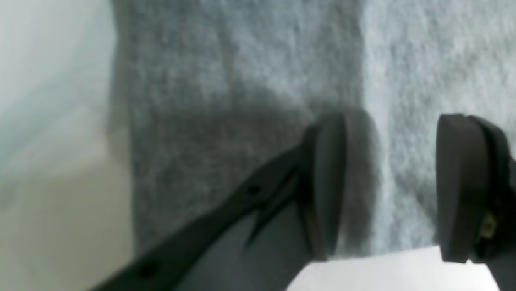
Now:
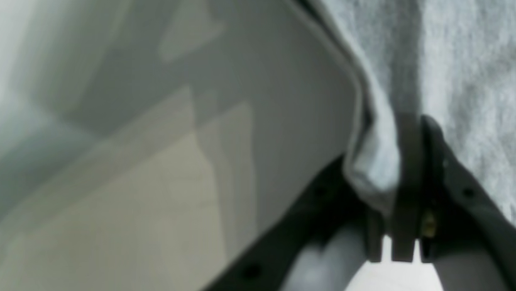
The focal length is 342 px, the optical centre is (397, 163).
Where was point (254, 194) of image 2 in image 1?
hidden
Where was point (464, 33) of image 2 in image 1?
[417, 46]
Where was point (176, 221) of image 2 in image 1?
hidden
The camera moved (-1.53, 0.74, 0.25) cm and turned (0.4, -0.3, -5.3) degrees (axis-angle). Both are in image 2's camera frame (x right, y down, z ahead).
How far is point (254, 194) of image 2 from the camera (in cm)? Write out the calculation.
Match in image 1: hidden, so can't triangulate
Depth by eye ≈ 10.6 cm
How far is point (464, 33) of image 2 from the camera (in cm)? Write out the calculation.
Match in image 1: (417, 46)
Lens distortion: small
Without the rotation = (417, 46) rotated by (-0.4, 0.3, 5.3) degrees = (429, 51)
Disparity in x = 429 - 464 = -35 px
Pixels from centre = 429 - 397 = 32 px
Depth = (focal length × move right - pixels from centre × move ahead) / disparity = (342 × (-1.53) - 32 × 0.25) / (-35) = (-523.26 - 8) / (-35) = -531.26 / (-35) = 15.2 cm
